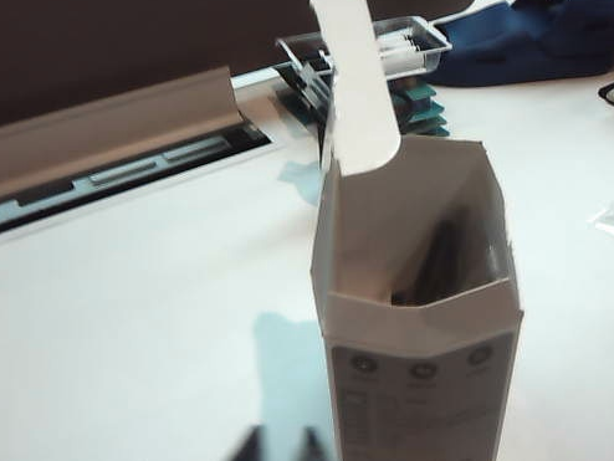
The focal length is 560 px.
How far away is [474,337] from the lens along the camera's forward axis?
0.210 metres

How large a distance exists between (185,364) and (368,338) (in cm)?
23.6

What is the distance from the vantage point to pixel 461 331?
20.6cm

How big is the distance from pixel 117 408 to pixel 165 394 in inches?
1.25

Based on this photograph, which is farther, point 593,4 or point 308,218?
point 593,4

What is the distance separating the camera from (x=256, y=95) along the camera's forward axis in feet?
2.373

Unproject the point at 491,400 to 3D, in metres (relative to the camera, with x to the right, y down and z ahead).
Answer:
(0.080, 0.074, 0.242)

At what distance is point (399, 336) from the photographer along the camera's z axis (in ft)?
0.677

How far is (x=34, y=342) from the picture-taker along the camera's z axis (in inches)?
17.27

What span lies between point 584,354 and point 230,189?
1.153ft

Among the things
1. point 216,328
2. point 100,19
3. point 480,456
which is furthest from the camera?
point 100,19

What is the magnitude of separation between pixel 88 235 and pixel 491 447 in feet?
1.317

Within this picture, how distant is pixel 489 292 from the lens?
7.75 inches

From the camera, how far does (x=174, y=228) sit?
53.1 cm

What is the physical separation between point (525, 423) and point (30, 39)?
0.564m

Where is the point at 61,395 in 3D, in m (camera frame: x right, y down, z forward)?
(-0.168, 0.113, 0.400)

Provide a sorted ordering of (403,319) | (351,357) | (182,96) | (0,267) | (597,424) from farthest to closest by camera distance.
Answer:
1. (182,96)
2. (0,267)
3. (597,424)
4. (351,357)
5. (403,319)

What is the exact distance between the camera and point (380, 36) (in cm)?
65.7

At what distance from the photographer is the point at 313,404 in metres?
0.381

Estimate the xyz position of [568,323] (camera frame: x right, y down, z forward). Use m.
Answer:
(0.196, 0.070, 0.415)

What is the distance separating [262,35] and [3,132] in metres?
0.309

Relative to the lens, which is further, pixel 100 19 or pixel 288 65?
pixel 288 65

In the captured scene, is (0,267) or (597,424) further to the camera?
(0,267)
